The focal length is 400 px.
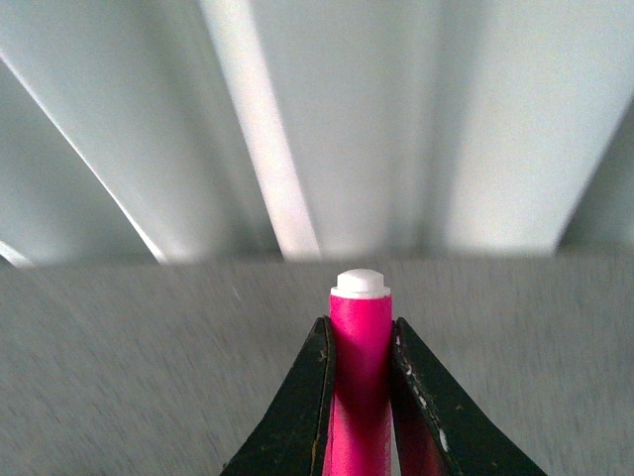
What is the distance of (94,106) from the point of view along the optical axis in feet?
0.81

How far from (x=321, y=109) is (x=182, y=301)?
0.27 meters

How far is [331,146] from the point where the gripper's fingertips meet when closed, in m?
0.17

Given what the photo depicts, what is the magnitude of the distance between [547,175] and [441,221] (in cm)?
8.6

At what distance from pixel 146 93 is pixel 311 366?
24.5cm

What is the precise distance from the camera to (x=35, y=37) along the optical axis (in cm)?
21.3

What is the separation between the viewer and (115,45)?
23.4cm

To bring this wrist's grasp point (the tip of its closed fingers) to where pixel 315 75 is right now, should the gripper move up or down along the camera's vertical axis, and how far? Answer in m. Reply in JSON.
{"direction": "up", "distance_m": 0.115}

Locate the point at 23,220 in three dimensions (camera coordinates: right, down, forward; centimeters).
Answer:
(-26.8, -2.0, 35.6)

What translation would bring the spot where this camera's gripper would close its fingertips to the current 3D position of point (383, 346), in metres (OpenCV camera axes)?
(0.007, 0.001, -0.013)

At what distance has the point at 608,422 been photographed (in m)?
0.30

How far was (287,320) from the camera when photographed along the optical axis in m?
0.39

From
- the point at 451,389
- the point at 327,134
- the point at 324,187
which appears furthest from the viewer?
the point at 324,187

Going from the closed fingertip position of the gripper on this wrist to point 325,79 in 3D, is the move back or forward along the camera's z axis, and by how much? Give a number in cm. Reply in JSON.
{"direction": "forward", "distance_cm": 11.9}

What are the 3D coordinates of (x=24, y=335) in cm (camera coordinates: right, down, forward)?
(-33.6, 10.6, 44.7)

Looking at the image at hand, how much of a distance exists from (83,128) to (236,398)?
0.837 feet

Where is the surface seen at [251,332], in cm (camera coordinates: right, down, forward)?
(-6.6, 8.9, 39.2)

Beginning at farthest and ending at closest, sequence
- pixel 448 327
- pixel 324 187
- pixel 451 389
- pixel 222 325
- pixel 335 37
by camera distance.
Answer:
pixel 222 325 → pixel 448 327 → pixel 324 187 → pixel 335 37 → pixel 451 389

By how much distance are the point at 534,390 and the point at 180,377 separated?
32.1cm

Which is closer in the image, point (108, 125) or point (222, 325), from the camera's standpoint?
point (108, 125)

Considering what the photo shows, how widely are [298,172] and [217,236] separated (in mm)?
117

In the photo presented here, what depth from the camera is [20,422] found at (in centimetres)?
38.1

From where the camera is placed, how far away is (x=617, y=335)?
13.47 inches

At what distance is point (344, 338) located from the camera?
0.09 metres

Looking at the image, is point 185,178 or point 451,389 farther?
point 185,178

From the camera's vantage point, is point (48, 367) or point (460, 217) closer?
point (460, 217)

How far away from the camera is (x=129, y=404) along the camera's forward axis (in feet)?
1.23
